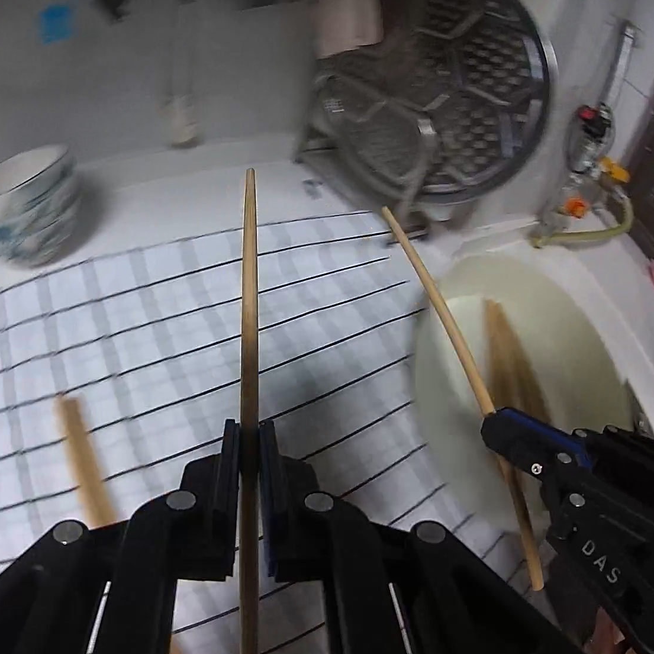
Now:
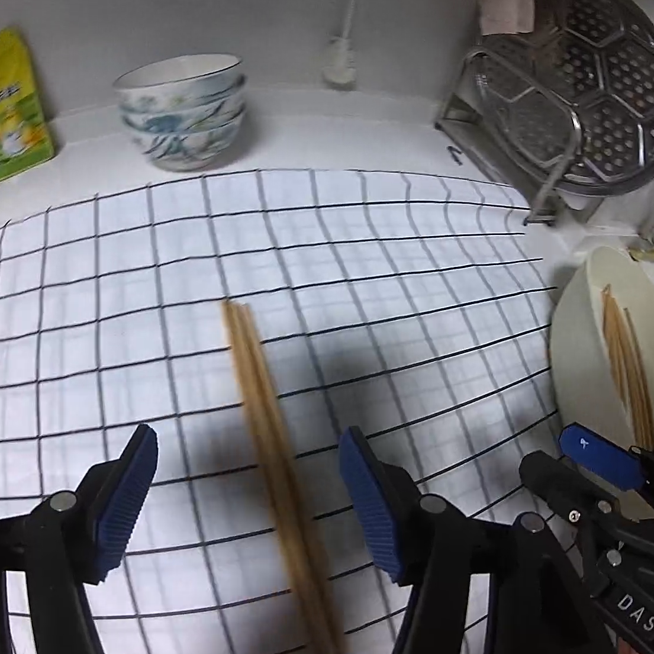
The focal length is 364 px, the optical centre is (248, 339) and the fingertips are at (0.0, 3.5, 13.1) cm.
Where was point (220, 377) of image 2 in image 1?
[58, 466]
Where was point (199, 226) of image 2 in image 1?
[37, 327]
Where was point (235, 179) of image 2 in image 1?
[67, 274]
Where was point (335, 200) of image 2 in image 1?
[159, 276]
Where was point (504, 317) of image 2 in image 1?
[349, 360]
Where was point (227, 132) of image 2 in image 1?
[59, 228]
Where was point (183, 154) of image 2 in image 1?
[22, 257]
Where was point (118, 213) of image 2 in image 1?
out of view
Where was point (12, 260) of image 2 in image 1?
out of view
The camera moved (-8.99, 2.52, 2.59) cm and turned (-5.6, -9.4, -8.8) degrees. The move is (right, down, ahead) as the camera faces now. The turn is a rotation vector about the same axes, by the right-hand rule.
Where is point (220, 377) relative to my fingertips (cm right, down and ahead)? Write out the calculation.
In image 1: (58, 466)
Lens distortion: too large to triangulate
Estimated depth ~ 22.4 cm
Right of the camera = (x - centre x) * depth / focal length = (220 - 248) * 22.4 / 364 = -1.7 cm
Down from the camera = (y - centre y) * depth / focal length = (377 - 339) * 22.4 / 364 = 2.3 cm
Offset = (right, down, depth) - fingertips = (-1.7, 2.3, 22.4) - (0.0, 3.5, 13.1) = (-1.7, -1.2, 9.3) cm
Would closing now pinch that exact spot? no
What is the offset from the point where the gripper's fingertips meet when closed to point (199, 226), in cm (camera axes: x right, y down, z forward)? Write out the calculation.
In image 1: (37, 327)
Lens distortion: too large to triangulate
Estimated depth ~ 27.7 cm
Right of the camera ~ -3.9 cm
Down from the camera ~ -9.0 cm
Offset = (right, down, depth) - fingertips = (-3.9, -9.0, 27.7) - (0.0, 3.5, 13.1) = (-3.9, -12.5, 14.6) cm
Would closing now pinch that exact spot? no
